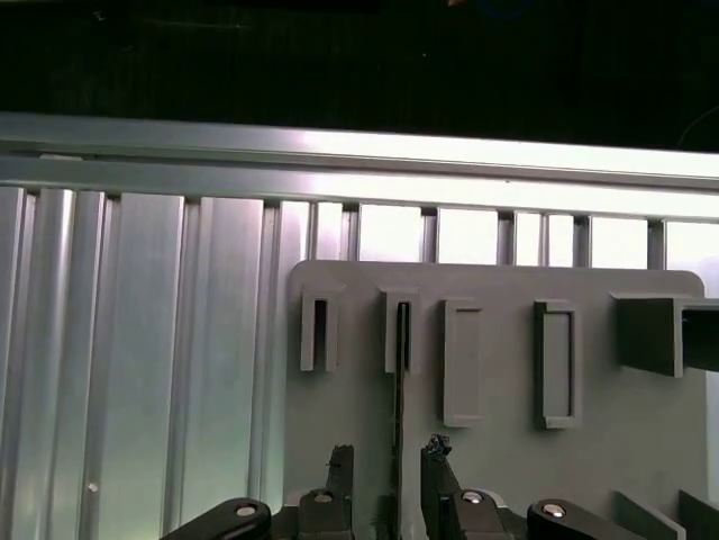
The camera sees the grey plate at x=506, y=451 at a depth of 213 millimeters.
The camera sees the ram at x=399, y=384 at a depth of 203 millimeters.
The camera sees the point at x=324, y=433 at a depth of 211 millimeters.
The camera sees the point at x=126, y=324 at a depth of 217 millimeters.
